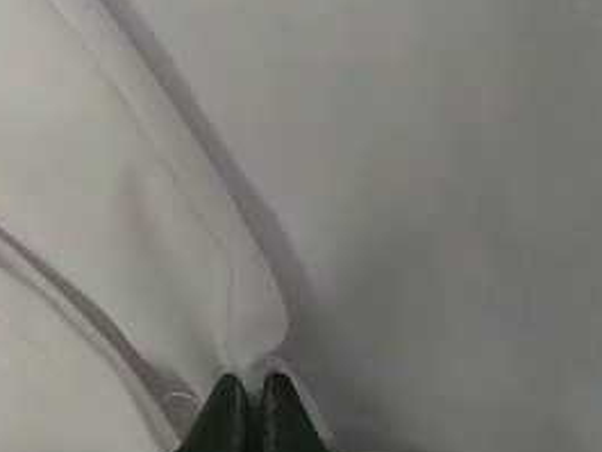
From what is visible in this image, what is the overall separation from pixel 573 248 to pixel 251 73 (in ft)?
0.170

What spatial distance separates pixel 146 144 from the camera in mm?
139

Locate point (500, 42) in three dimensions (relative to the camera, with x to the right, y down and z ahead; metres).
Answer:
(0.025, -0.023, 0.116)

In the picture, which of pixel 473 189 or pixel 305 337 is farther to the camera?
pixel 305 337

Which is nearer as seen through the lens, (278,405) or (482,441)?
(278,405)

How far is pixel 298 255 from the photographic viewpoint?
14.1 centimetres

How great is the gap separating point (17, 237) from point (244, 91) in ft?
0.168

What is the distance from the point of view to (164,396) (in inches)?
6.17

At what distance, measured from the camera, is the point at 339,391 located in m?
0.151

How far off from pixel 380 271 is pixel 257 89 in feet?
0.108

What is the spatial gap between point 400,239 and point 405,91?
23 millimetres

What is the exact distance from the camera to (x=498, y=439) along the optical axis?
0.144 m

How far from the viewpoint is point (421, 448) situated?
15.0 centimetres

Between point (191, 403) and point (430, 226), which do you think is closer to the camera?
point (430, 226)

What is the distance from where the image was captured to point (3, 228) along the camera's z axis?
6.05 inches

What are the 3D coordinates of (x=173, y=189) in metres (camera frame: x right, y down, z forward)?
(-0.020, -0.006, 0.141)

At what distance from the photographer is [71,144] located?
5.63 inches

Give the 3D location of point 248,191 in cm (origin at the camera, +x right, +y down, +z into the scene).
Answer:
(-0.8, -0.5, 13.9)

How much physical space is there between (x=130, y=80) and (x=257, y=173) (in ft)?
0.078

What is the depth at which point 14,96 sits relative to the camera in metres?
0.143

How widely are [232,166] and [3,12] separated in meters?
0.043
